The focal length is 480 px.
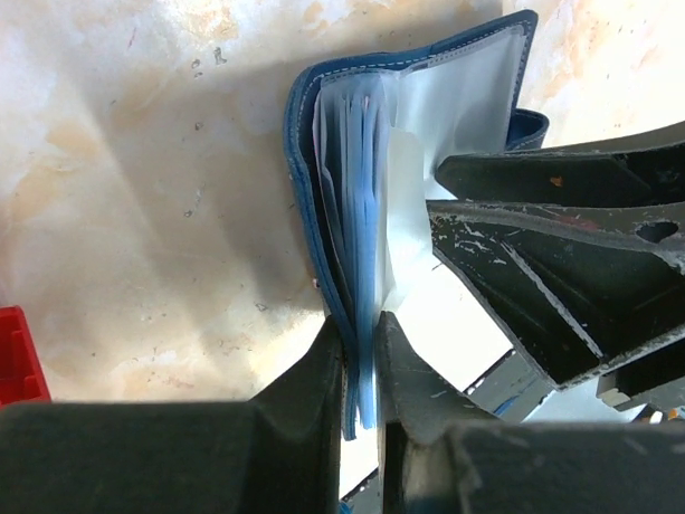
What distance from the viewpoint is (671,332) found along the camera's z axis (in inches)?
4.97

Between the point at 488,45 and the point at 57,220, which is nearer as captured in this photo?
the point at 57,220

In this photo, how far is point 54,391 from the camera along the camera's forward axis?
146 millimetres

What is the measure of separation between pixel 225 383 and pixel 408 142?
11.3cm

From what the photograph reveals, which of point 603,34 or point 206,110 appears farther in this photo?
point 603,34

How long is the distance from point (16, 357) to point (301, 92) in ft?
0.32

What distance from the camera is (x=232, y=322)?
175 mm

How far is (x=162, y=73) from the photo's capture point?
0.12m

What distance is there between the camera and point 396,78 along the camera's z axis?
152 mm

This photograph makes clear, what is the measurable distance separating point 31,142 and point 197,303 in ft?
0.23

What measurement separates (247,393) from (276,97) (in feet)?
0.39

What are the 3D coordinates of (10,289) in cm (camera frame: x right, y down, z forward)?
(-8.4, 0.8, 12.5)

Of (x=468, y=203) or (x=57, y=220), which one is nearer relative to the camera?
(x=57, y=220)

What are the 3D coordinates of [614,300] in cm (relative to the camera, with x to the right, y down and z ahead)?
(8.5, 1.3, 14.6)

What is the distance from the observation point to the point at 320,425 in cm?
7.2

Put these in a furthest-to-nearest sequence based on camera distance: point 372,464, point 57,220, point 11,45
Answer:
1. point 372,464
2. point 57,220
3. point 11,45

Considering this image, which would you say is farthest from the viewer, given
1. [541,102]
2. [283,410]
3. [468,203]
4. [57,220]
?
[541,102]

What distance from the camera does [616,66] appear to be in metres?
0.26

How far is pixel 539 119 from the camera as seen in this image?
0.669 feet

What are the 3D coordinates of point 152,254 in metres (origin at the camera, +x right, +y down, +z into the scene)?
(-0.056, -0.001, 0.144)

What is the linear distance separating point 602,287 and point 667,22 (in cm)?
21.7

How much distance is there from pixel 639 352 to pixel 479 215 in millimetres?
61

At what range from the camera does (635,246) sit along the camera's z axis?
123 mm
